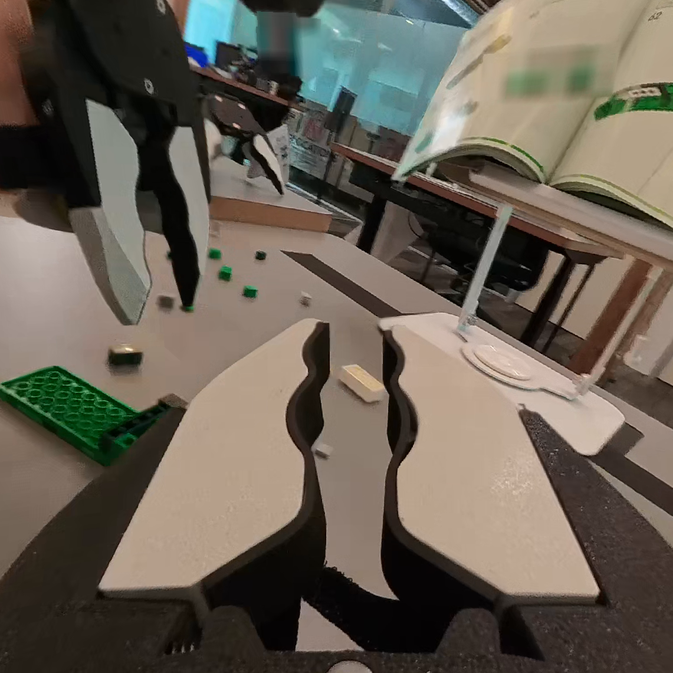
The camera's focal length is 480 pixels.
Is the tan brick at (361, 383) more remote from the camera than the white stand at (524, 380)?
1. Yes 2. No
2
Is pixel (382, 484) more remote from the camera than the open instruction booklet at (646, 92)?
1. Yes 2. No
2
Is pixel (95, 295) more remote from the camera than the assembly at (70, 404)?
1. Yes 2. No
1
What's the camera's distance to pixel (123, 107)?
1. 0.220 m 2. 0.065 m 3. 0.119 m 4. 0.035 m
1
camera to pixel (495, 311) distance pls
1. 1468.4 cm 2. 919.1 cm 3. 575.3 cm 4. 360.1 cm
4
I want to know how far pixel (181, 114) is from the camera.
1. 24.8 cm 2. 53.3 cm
1
